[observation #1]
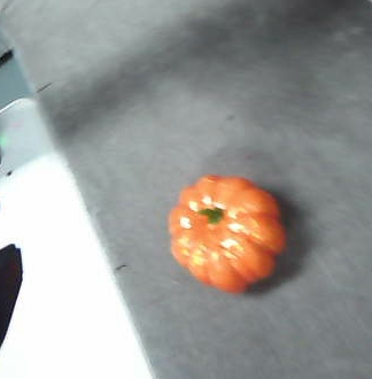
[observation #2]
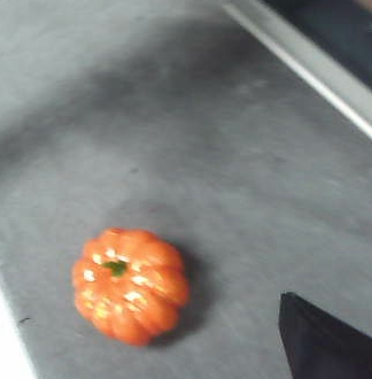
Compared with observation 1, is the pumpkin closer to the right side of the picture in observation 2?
no
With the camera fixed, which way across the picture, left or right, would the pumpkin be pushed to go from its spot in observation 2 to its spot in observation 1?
right
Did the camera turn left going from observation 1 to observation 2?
no
